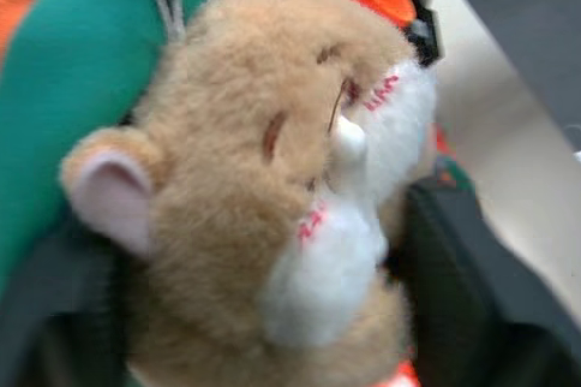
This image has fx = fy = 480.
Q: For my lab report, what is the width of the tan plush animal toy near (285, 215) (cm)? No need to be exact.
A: 8
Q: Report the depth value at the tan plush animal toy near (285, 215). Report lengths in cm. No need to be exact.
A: 7
